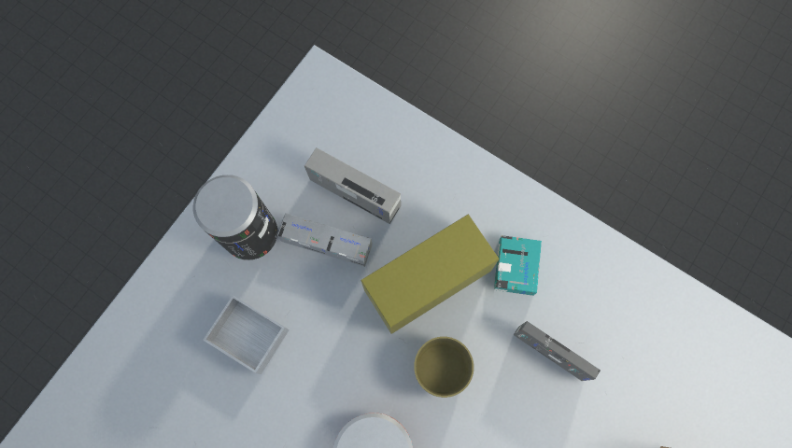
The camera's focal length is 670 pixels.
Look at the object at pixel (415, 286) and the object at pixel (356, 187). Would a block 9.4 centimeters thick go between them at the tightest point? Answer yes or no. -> no
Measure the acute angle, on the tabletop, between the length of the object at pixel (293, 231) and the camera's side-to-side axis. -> 17 degrees
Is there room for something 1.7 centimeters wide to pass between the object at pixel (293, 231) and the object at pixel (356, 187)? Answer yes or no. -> yes
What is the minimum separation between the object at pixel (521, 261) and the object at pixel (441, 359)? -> 7.8 centimeters
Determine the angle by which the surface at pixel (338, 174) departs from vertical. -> 90 degrees
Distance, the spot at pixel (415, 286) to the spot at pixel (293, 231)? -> 15.9 centimeters
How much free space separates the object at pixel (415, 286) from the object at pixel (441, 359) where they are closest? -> 3.1 centimeters
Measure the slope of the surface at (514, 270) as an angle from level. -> 0 degrees
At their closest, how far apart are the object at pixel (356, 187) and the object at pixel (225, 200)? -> 6.3 centimeters
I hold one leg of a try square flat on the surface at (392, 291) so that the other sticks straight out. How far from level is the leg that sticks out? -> 90 degrees
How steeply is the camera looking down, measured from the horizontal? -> 75 degrees
